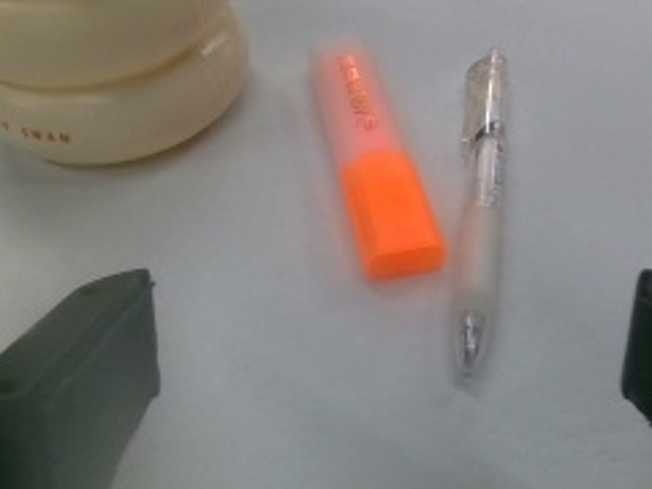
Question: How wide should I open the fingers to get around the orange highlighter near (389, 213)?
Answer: It's about 21 mm across.

